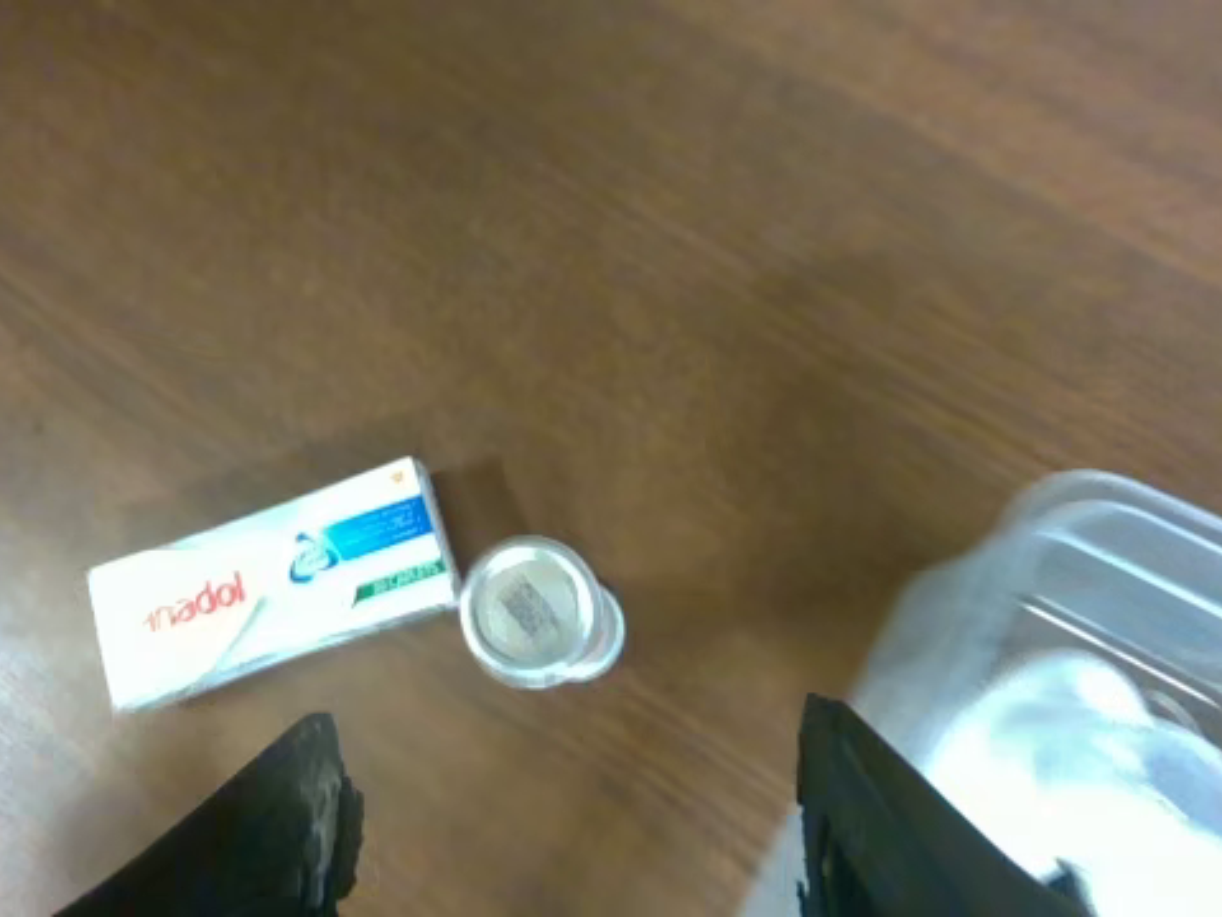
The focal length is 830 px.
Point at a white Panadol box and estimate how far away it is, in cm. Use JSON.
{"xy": [324, 569], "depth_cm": 27.6}
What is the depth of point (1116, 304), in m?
0.299
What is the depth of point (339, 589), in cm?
27.5
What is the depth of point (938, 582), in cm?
28.3
